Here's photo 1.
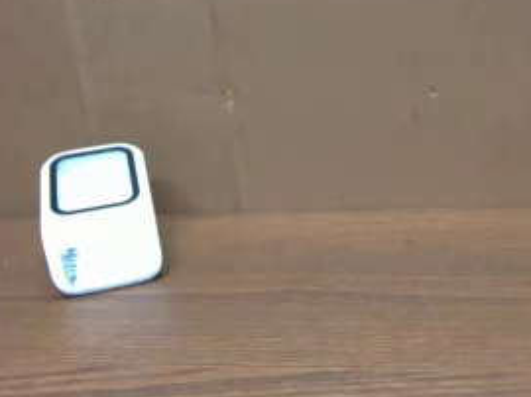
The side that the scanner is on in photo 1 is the left.
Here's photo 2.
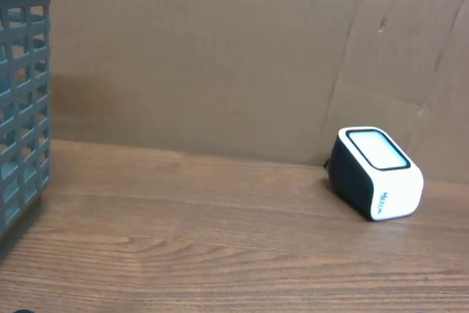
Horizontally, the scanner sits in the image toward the right.
